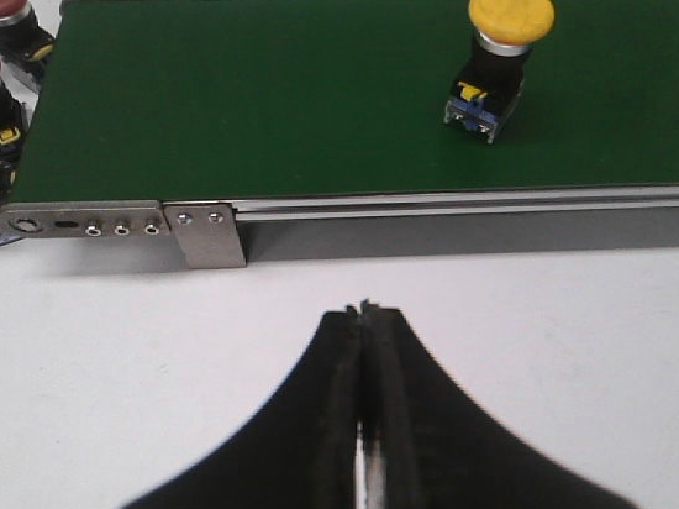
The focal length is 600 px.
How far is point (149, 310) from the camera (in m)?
0.35
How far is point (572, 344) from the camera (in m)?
0.34
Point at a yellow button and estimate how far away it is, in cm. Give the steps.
Location: (511, 12)
Opposite edges: (469, 12), (553, 12)
Size in pixels = 553 − 469 = 84 px
Real size ≈ 3.8 cm
Distance = focal length × real size ÷ size in pixels = 600 × 3.8 ÷ 84 = 27.1 cm
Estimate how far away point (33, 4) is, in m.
0.48
